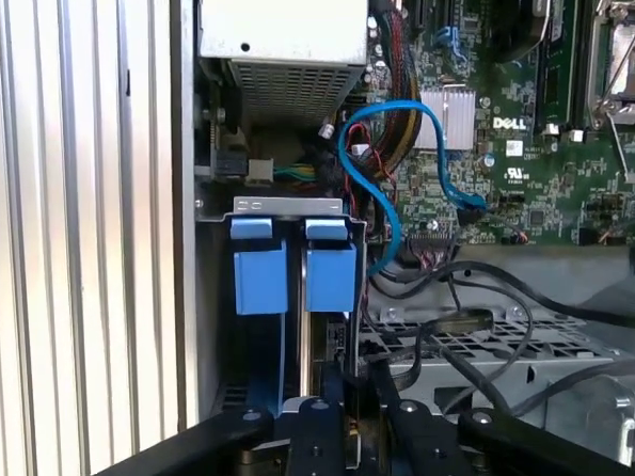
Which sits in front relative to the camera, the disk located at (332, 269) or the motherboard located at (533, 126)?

The disk, by the look of it.

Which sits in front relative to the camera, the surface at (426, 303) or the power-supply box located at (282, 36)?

The power-supply box located at (282, 36), by the look of it.

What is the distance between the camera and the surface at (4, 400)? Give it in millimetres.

The surface at (4, 400) sits about 302 millimetres away.

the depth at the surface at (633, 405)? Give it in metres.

Maybe 0.192 metres.

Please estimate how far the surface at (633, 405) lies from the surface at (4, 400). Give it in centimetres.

I'd say 39.3 centimetres.

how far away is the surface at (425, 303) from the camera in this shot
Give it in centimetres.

Its depth is about 33.5 centimetres.

